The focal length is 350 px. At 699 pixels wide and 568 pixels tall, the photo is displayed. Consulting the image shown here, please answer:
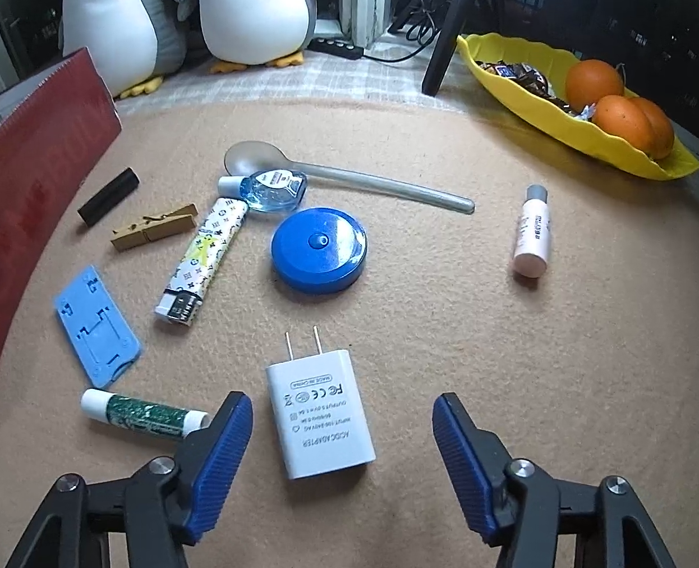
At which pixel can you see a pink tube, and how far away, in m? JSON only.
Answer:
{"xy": [533, 229], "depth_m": 0.183}

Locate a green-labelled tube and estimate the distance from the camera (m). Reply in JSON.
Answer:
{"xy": [143, 415], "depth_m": 0.128}

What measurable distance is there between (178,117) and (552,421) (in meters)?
0.373

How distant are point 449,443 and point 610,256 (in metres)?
0.206

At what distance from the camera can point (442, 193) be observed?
214mm

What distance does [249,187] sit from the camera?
20.3cm

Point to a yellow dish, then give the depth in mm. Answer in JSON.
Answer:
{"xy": [516, 92], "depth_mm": 224}

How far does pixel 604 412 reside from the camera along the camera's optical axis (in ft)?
0.478

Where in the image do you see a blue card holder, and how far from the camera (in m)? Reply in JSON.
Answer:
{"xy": [95, 333], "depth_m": 0.157}

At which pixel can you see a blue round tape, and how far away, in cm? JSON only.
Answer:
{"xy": [319, 249], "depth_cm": 17.7}

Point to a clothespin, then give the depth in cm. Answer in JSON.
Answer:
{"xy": [153, 226], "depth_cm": 18.8}

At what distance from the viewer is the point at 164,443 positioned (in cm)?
13.5

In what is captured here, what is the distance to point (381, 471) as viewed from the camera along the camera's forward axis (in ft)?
0.442

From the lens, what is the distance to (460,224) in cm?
20.6

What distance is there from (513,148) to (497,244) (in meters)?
0.115

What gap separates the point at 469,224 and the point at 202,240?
0.526ft

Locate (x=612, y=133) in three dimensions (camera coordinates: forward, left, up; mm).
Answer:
(230, -244, 144)

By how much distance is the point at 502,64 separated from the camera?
0.946 feet

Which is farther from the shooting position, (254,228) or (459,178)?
(459,178)

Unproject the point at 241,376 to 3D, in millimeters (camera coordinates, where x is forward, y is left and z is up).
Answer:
(155, 52, -44)

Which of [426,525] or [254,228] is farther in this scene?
[254,228]

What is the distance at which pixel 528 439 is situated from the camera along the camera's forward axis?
141 millimetres
